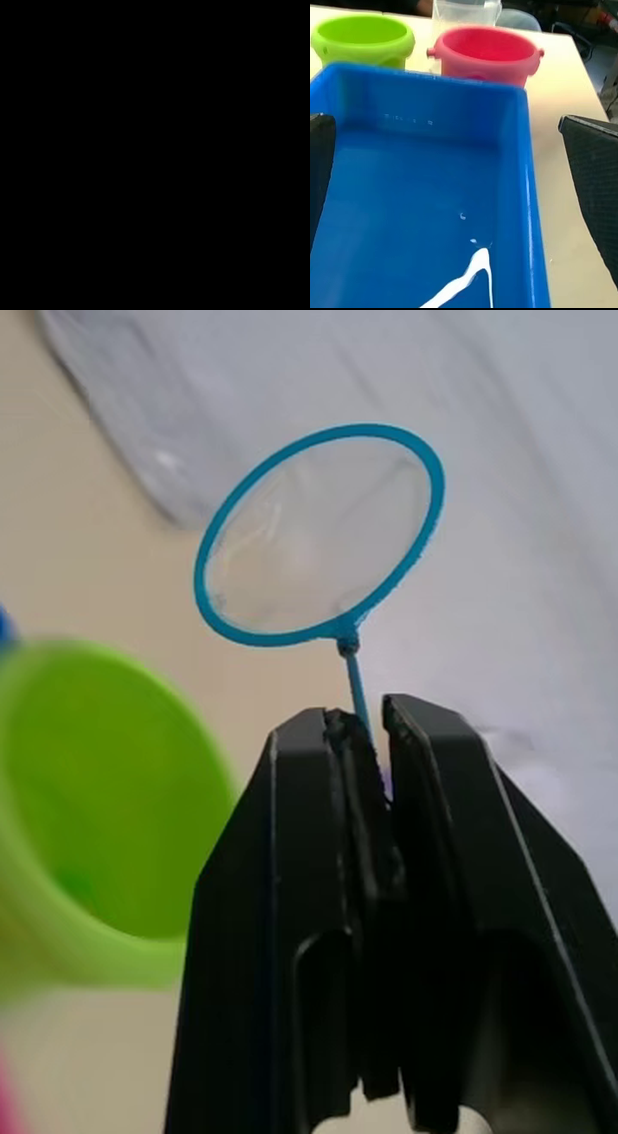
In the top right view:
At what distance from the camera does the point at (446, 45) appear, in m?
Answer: 0.387 m
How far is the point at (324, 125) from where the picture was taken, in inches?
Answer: 3.3 in
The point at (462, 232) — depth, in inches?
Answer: 10.3 in
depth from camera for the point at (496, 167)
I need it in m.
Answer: 0.327 m
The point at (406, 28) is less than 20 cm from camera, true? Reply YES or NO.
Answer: NO
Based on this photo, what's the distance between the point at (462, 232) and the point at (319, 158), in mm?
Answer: 197 mm
